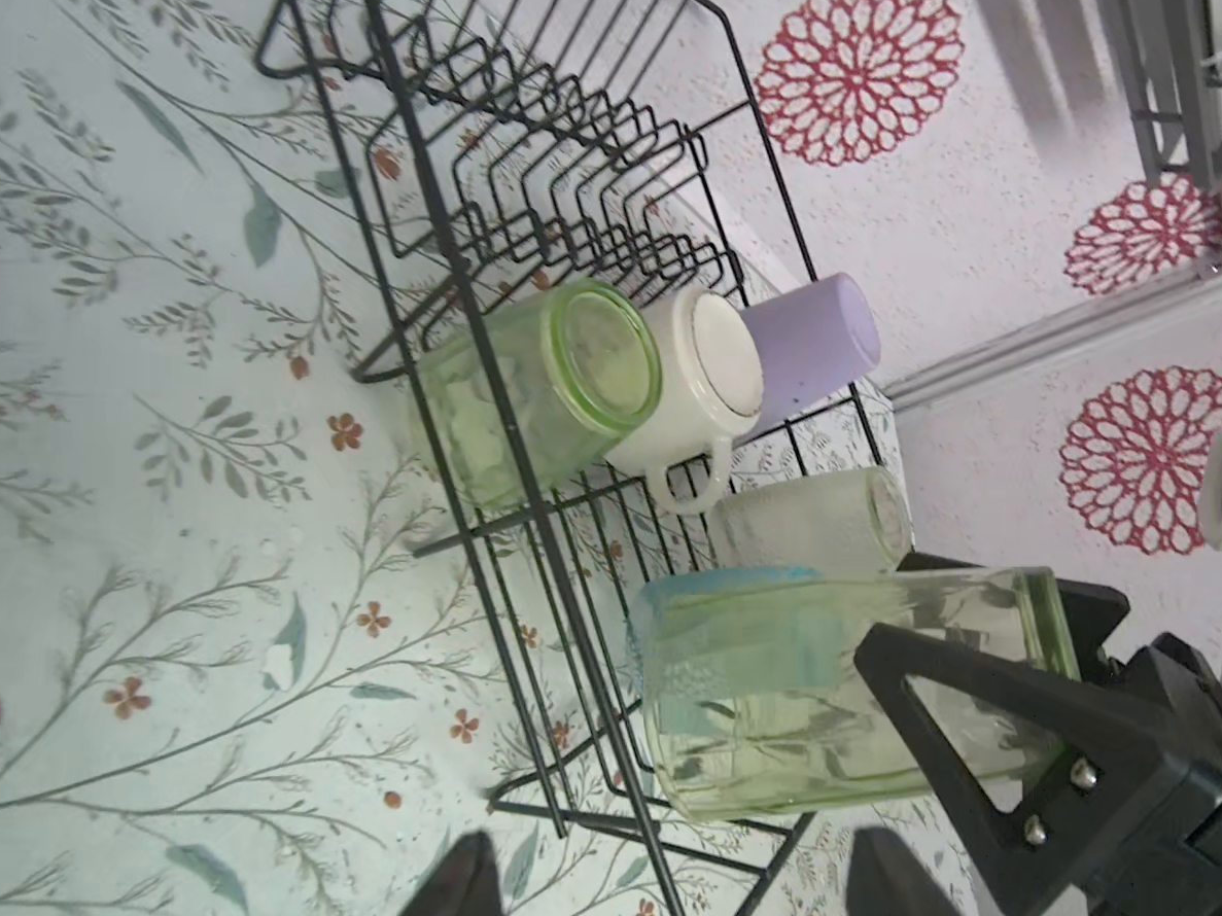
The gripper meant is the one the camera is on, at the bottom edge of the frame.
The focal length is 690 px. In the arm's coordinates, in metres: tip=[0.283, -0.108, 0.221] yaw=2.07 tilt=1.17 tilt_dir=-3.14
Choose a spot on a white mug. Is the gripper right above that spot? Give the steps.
White mug: pixel (711, 370)
Where the gripper would land: (157, 869)
Error right in the picture ≈ 0.154 m
Error up in the picture ≈ 0.213 m
Picture right, in the arm's axes = (cos(yaw), sin(yaw)) = (cos(2.07), sin(2.07)) = (-0.479, 0.878)
Picture up, in the arm's axes = (-sin(yaw), cos(yaw)) = (-0.878, -0.479)
Move = error right × picture right + error up × picture up = 0.154 × (-0.479, 0.878) + 0.213 × (-0.878, -0.479) = (-0.261, 0.033) m
Target = tip + move = (0.283, -0.108) + (-0.261, 0.033) = (0.022, -0.075) m
Length of the move = √((-0.261)² + 0.033²) = 0.263 m
Lined up (within 0.02 m)? 0.263 ≥ 0.02, so no
